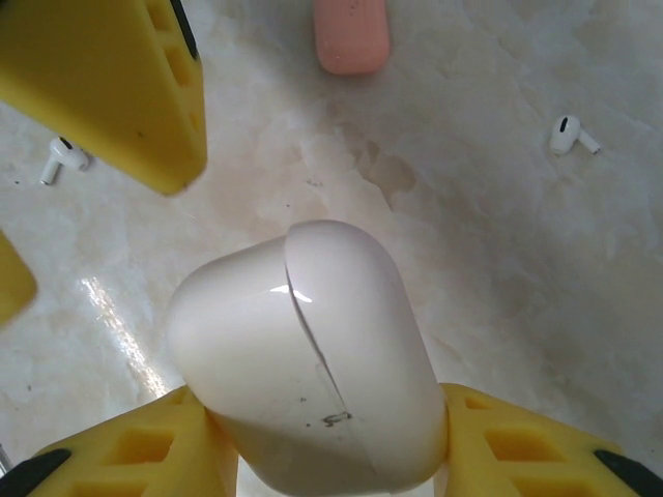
Find out if the marbled worktop seen at 497,259 is farther than 100 mm from the camera
Format: JSON -> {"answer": true}
Find out if the white charging case seen at 311,362 is farther than 40 mm from the camera
Format: JSON -> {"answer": true}
Find out if the coral-pink case seen at 352,36 is farther than 110 mm from the camera
Format: JSON -> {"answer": true}
Find out if the white earbud seen at 64,157 is farther than 500 mm from the camera
Format: JSON -> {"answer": false}
Find out if the spot at pixel 370,98 is farther than 330 mm from the camera
Format: JSON -> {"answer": false}
